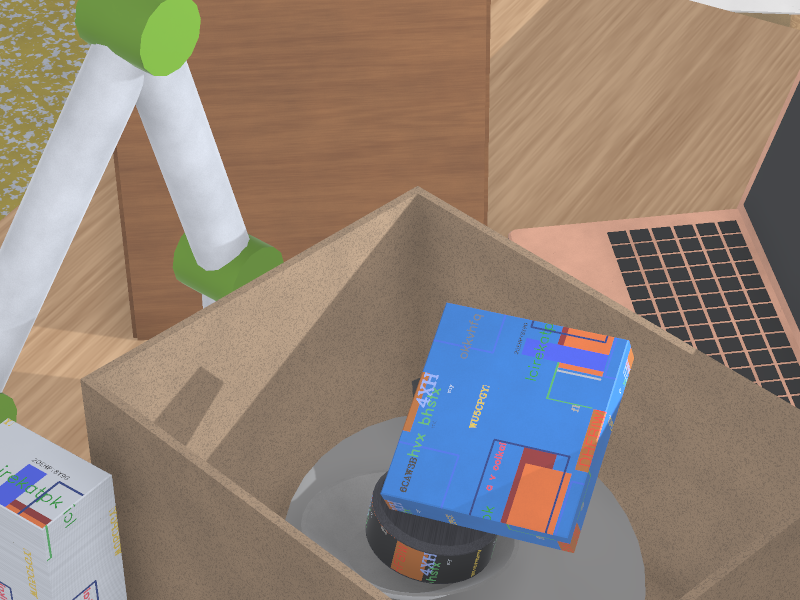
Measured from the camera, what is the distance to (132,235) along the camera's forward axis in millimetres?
1761

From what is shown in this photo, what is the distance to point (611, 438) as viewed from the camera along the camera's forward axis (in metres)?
1.563

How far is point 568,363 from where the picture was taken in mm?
1437

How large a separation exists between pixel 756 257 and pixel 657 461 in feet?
1.292

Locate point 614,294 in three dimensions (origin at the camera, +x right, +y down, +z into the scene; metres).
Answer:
(0.174, -0.004, 1.845)

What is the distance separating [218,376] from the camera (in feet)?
5.036

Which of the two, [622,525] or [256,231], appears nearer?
[622,525]

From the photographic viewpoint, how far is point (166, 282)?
1791 mm

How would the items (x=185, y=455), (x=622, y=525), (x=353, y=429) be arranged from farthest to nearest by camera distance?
(x=353, y=429) → (x=622, y=525) → (x=185, y=455)

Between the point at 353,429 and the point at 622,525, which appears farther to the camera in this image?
the point at 353,429

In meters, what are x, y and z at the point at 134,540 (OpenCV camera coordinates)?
(-0.174, 0.158, 1.495)

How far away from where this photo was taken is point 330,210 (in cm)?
176.0

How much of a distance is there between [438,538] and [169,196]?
16.95 inches

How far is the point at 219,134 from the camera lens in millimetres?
1709

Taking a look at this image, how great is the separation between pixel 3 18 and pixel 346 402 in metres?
2.125

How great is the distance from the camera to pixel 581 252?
6.201 ft

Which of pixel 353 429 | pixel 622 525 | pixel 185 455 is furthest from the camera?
pixel 353 429

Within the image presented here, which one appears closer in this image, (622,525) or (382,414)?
(622,525)

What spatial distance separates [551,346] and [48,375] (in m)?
0.511

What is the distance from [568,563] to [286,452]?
9.10 inches

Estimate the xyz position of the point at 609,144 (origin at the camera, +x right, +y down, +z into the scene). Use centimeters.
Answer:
(18.7, -13.9, 203.6)

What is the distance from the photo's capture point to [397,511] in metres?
1.449

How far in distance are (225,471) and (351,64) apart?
319mm
